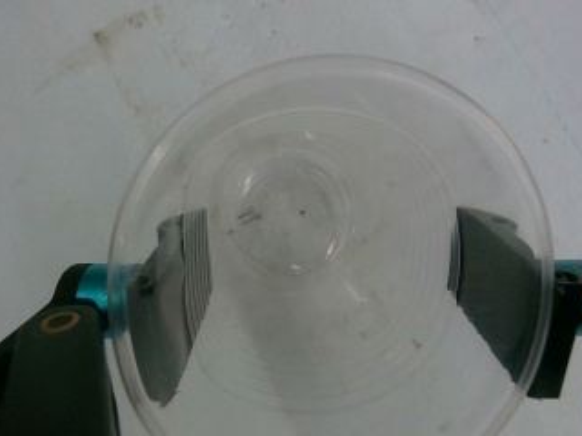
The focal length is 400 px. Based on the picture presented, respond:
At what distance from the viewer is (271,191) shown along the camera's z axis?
15.9 centimetres

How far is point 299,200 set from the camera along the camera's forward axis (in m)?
0.160

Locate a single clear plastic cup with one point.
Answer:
[331,246]

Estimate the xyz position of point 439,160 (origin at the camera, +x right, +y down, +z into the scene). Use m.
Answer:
(0.061, -0.023, 0.162)

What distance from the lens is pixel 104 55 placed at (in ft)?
0.535

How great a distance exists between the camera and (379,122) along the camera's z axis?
162 mm

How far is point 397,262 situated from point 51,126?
15.0cm

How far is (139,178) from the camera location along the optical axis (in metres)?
0.157

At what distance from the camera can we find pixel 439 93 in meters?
0.167

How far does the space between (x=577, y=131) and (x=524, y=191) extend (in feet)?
0.120

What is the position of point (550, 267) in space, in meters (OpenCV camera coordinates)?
(0.048, 0.009, 0.072)

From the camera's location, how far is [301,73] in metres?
0.165

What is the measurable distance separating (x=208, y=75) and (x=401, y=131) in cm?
8.3

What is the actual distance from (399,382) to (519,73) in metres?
0.139

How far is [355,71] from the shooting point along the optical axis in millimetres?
166

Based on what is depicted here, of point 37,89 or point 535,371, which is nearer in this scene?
point 535,371

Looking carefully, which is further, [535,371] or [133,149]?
[133,149]
